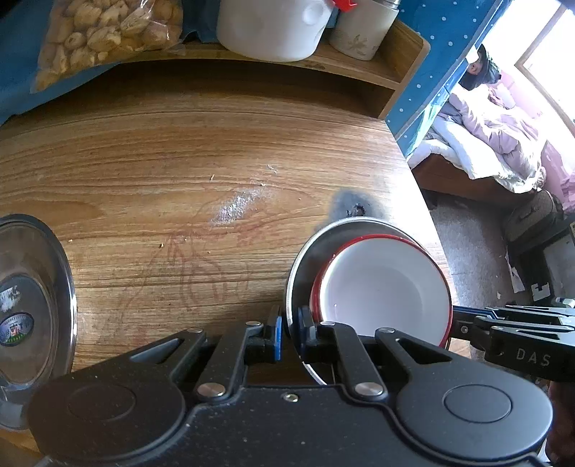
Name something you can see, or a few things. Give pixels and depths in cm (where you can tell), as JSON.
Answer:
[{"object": "steel plate", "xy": [32, 316]}, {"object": "steel bowl", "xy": [306, 259], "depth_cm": 15.5}]

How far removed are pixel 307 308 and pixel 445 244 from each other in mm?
1458

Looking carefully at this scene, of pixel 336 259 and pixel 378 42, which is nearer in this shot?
pixel 336 259

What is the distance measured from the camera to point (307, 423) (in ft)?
0.16

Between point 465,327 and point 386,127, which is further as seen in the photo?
point 386,127

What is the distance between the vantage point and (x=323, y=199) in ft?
0.81

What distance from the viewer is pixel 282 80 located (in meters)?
0.33

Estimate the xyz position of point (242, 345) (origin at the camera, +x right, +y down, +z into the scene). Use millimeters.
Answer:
(-16, 33, 85)

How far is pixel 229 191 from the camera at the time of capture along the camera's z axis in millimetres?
225

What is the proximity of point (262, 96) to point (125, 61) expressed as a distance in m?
0.17

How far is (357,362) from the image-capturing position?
0.228ft

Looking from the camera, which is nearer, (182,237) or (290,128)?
(182,237)

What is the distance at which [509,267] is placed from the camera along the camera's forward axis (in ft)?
4.70

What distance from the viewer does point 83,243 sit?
0.558 feet

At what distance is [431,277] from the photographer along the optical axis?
0.514 feet

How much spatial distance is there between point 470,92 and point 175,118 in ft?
5.12

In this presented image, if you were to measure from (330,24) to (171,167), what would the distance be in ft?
0.86

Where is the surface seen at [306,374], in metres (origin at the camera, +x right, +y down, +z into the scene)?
(0.012, 0.090, 0.174)
